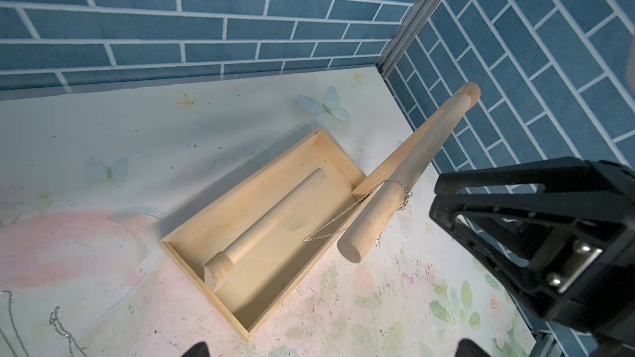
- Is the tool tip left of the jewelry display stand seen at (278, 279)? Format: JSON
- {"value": false}
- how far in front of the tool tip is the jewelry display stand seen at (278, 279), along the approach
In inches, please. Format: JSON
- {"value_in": 8.3}
